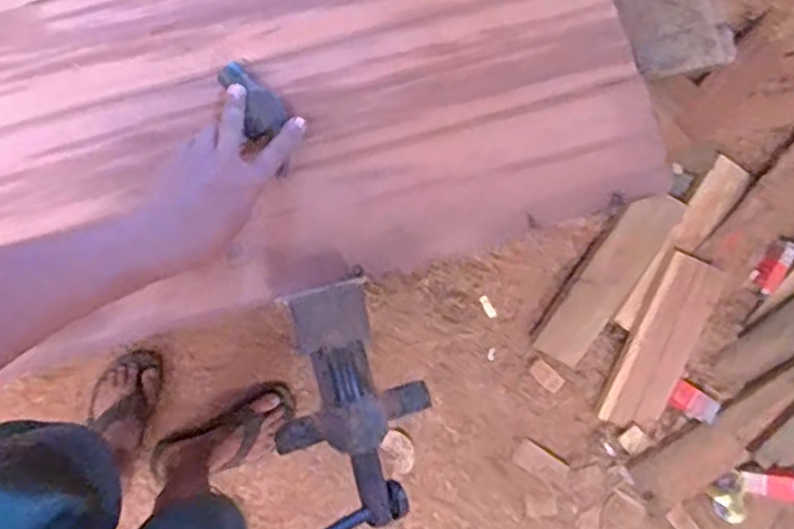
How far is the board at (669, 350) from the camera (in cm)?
136.8
